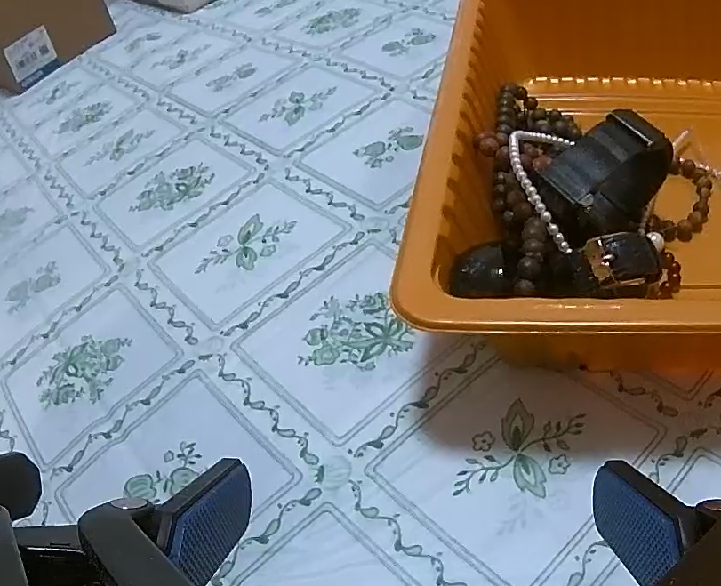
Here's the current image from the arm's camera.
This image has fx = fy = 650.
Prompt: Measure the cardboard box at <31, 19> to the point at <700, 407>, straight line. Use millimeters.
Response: 618 mm

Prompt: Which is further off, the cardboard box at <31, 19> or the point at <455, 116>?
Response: The cardboard box at <31, 19>

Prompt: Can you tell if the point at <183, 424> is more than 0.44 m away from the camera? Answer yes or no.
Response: No

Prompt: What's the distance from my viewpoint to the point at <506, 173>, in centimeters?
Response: 24.6 cm

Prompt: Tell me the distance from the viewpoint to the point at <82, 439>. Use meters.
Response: 0.258 m

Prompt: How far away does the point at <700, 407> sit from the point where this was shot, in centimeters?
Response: 21.4 cm

